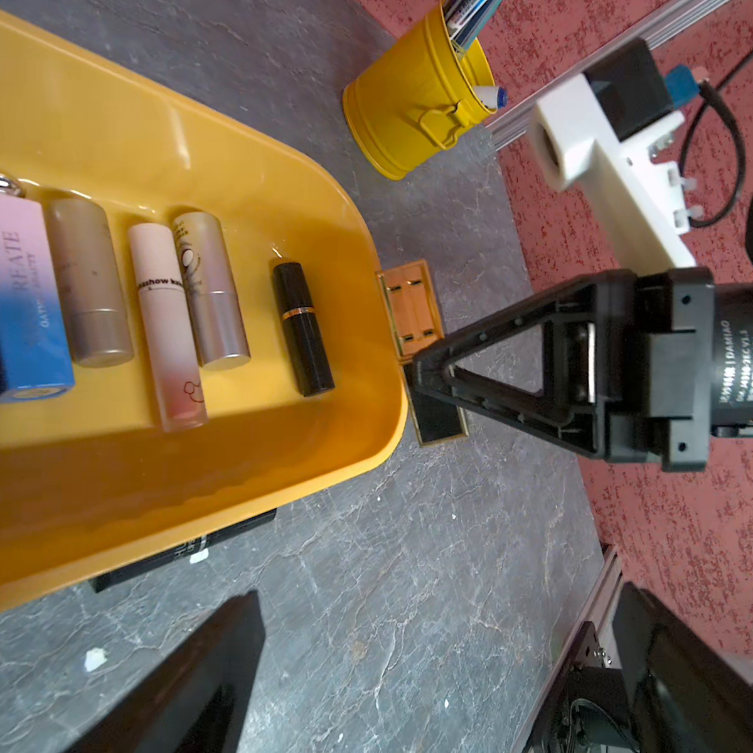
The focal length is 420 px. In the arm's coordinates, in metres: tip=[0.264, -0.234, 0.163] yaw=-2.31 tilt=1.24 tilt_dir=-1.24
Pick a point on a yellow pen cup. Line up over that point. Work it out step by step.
Yellow pen cup: pixel (414, 110)
Spot straight below the gripper: (134, 619)
Error right in the image ≈ 0.076 m
Error up in the image ≈ 0.364 m
Image right, in the arm's axes = (cos(yaw), sin(yaw)) = (cos(-2.31), sin(-2.31)) = (-0.674, -0.739)
Image up, in the arm's axes = (-sin(yaw), cos(yaw)) = (0.739, -0.674)
Move = error right · image right + error up · image up = 0.076 · (-0.674, -0.739) + 0.364 · (0.739, -0.674) = (0.218, -0.301) m
Target = tip + move = (0.264, -0.234) + (0.218, -0.301) = (0.482, -0.535) m
Length of the move = √(0.218² + (-0.301)²) = 0.372 m
Lined up already (within 0.02 m)? 0.372 ≥ 0.02, so no
